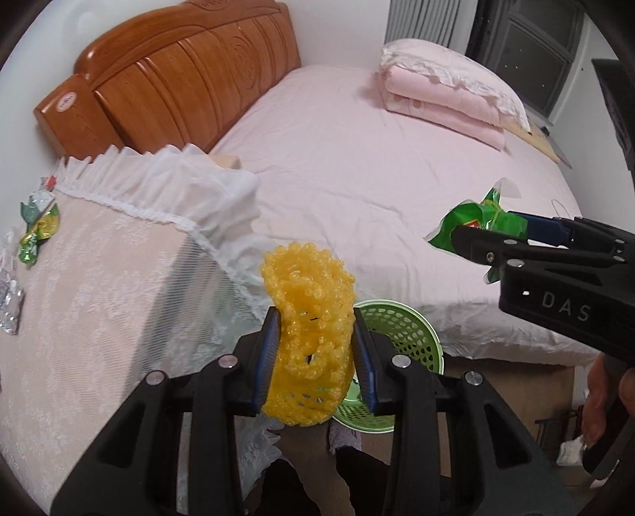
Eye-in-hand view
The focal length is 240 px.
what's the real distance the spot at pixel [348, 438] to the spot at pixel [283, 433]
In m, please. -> 0.244
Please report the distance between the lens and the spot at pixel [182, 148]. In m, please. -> 0.600
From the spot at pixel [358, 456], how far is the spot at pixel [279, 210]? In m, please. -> 0.779
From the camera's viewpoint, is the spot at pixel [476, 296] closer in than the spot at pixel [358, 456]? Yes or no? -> yes
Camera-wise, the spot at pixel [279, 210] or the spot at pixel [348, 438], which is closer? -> spot at pixel [279, 210]
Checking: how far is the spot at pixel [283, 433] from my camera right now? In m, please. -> 0.753
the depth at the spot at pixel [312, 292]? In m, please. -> 0.109
